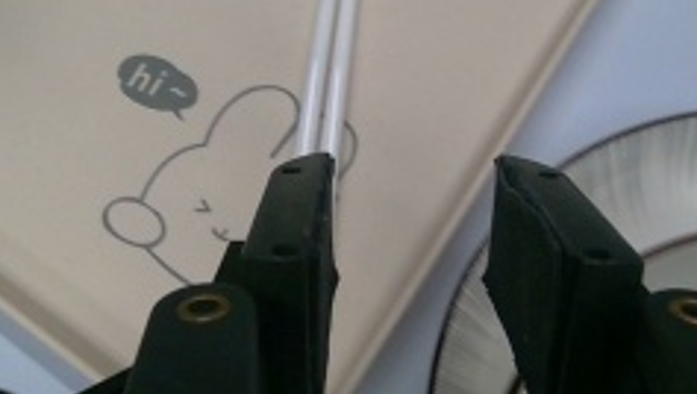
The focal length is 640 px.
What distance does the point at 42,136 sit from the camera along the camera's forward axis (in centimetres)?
21.7

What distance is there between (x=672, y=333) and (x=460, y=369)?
0.096 metres

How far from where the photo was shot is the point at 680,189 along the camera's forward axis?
0.592 feet

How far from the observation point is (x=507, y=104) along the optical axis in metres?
0.210

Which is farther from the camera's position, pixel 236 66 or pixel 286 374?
pixel 236 66

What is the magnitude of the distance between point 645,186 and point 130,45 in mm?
177

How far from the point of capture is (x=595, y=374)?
0.252ft

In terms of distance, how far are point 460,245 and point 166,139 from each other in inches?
4.02

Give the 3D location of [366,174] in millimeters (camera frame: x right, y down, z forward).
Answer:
(6, -7, 203)

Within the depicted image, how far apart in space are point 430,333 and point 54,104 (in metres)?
0.149

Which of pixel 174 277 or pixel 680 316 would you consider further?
pixel 174 277

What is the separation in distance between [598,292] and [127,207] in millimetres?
164

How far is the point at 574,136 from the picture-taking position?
207 mm

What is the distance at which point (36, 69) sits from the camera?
0.745 ft

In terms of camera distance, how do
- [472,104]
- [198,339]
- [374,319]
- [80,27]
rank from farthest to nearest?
[80,27], [472,104], [374,319], [198,339]

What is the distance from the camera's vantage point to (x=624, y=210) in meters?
0.179

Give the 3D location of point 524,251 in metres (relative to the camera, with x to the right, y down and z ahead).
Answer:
(0.024, 0.008, 0.088)

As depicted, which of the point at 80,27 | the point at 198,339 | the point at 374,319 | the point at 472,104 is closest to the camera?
the point at 198,339

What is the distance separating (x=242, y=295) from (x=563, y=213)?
0.141 feet

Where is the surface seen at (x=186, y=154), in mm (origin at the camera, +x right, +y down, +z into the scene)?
(-53, -14, 210)

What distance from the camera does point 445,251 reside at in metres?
0.192

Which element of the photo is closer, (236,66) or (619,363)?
(619,363)

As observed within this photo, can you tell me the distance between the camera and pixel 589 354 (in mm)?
76
